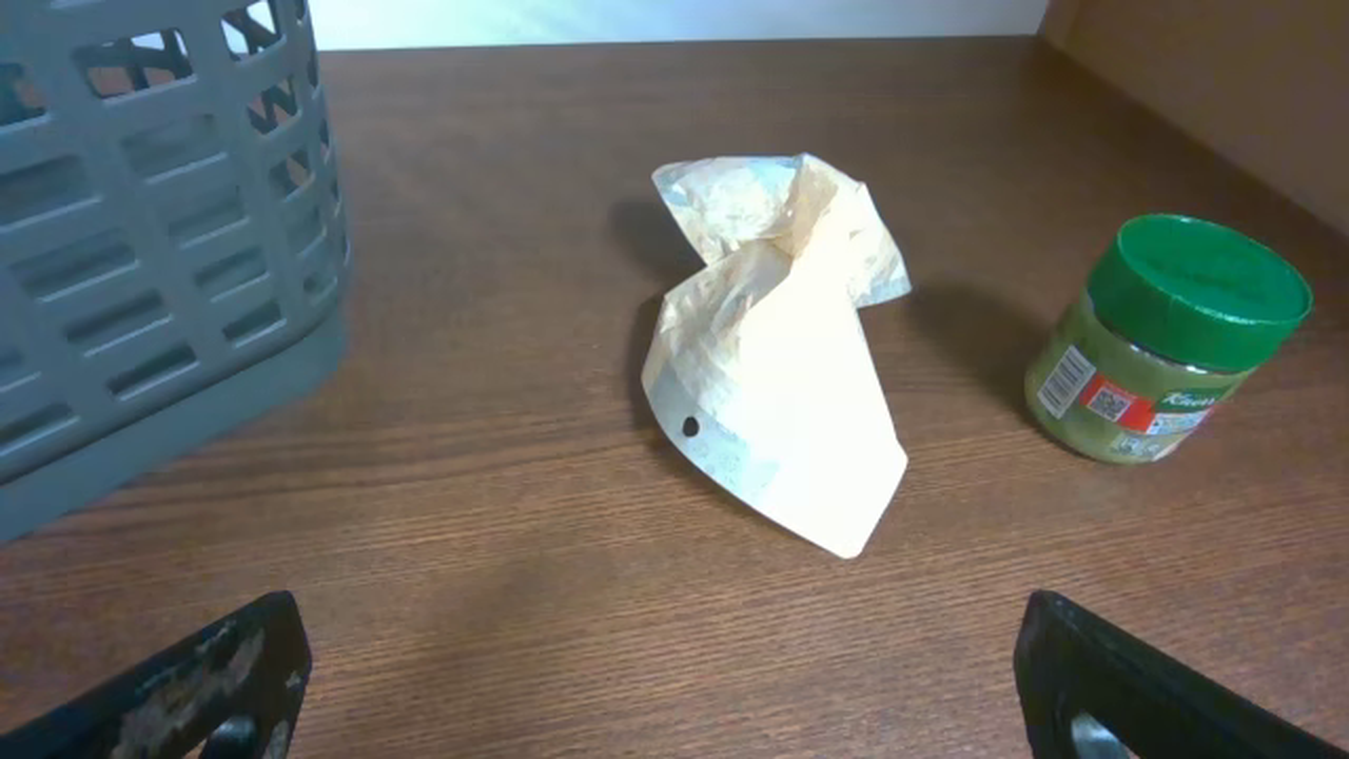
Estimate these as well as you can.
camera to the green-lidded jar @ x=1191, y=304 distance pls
236 millimeters
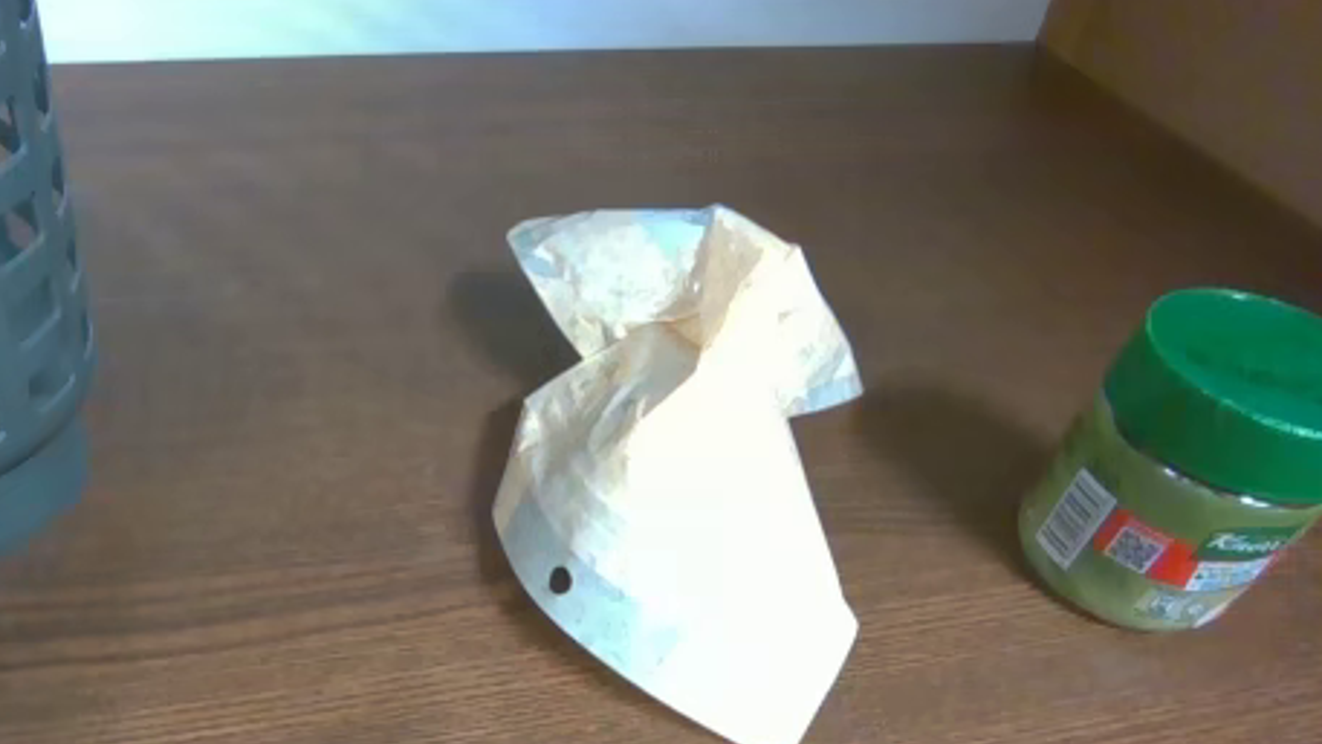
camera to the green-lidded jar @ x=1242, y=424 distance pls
238 millimeters
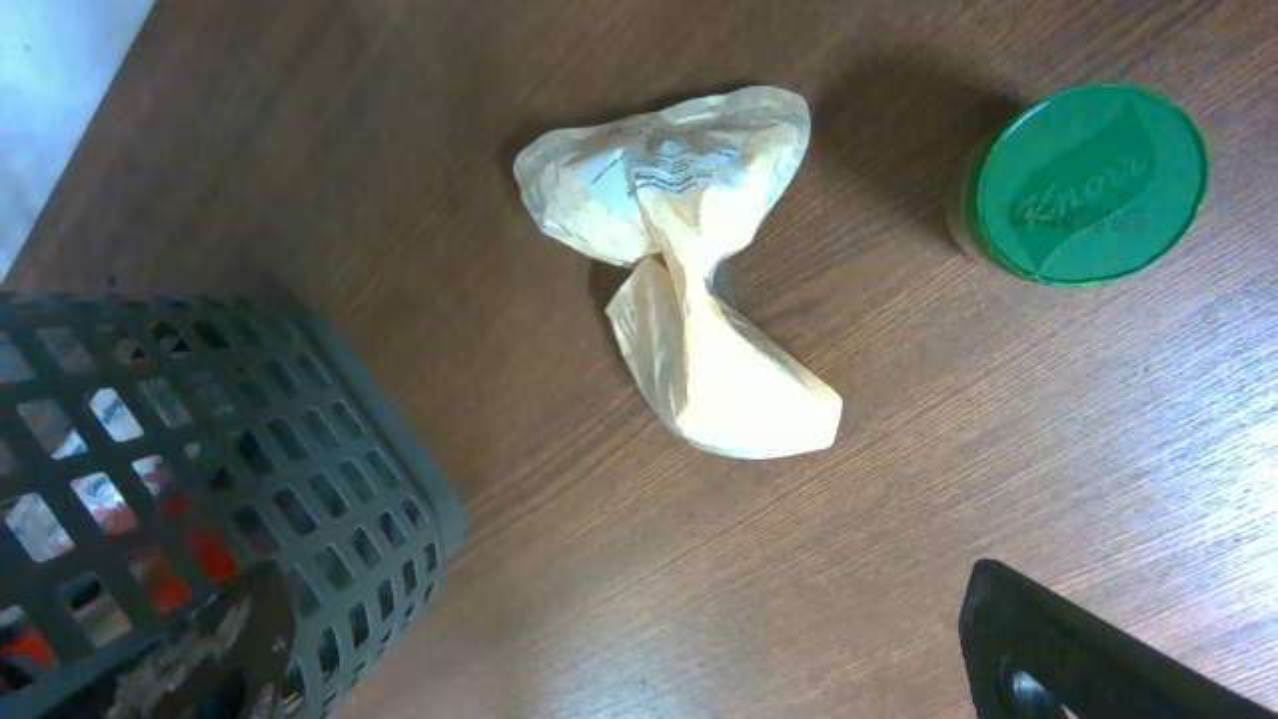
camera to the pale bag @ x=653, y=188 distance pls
270 millimeters
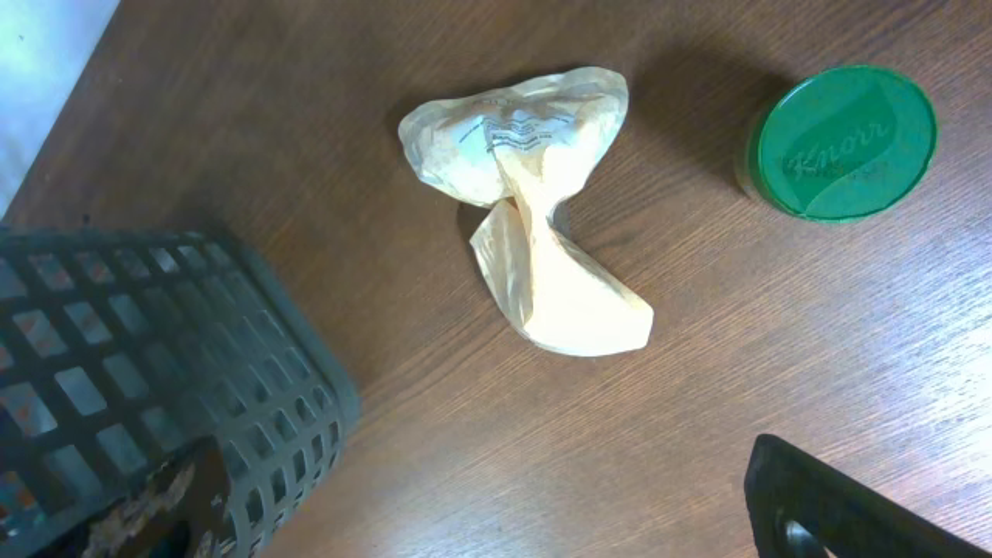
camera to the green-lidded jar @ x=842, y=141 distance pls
214 millimeters
